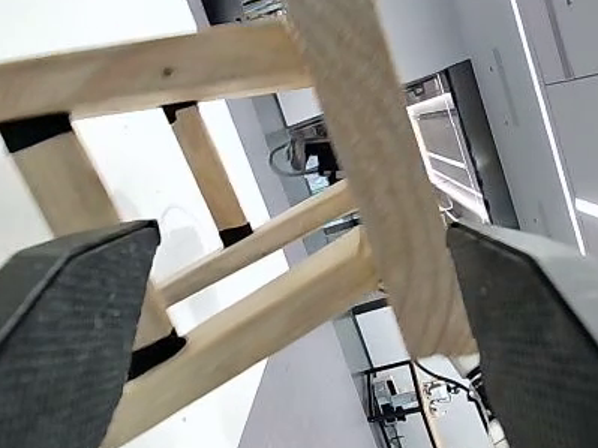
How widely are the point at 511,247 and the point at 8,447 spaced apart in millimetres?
74

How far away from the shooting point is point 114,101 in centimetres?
14.9

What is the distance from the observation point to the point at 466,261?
0.089 meters

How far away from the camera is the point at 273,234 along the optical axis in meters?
0.315

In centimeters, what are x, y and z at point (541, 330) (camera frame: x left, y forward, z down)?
(-3.4, 6.4, 1.5)

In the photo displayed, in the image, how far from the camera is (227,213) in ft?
1.070

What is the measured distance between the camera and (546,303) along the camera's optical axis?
63mm

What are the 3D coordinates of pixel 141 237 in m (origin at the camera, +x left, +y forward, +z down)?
(0.032, 0.093, 0.003)

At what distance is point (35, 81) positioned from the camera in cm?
14.1

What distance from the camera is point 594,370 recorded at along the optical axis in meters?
0.054

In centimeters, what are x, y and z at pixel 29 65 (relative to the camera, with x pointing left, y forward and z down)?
(8.4, 14.0, -5.0)

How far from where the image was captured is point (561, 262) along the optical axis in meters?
0.067

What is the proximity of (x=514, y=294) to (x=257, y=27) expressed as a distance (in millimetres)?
119

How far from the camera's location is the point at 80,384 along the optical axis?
2.78 inches
